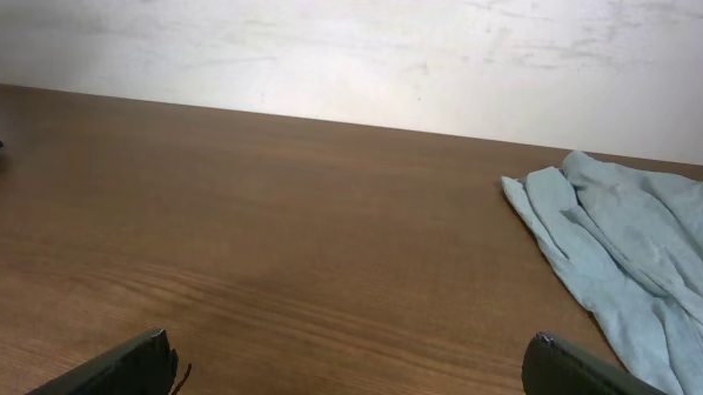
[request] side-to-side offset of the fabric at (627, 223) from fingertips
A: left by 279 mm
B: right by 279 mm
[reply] B: right by 279 mm
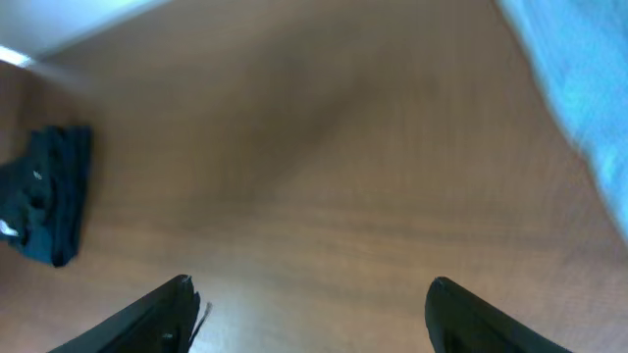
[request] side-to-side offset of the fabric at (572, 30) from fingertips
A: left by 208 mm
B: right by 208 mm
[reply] B: right by 208 mm
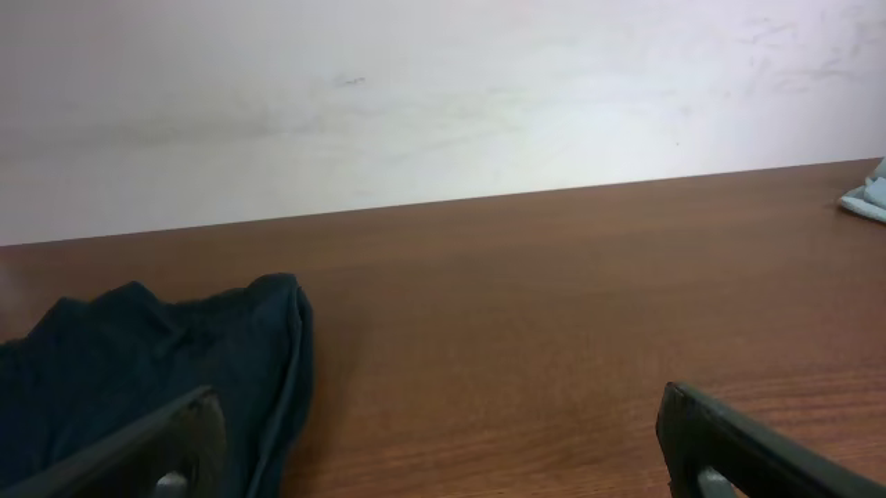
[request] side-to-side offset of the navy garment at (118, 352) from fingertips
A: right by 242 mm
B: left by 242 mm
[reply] B: left by 242 mm
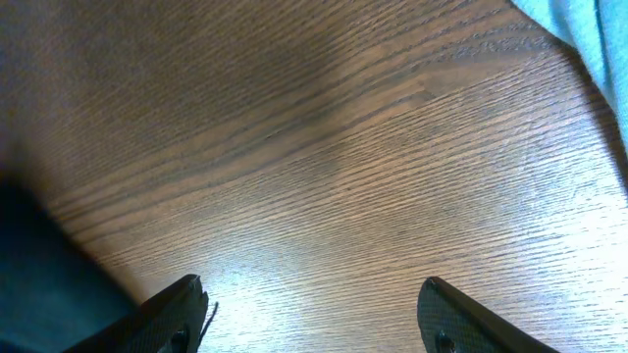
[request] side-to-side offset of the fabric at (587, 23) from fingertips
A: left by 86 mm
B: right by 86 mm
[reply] B: right by 86 mm
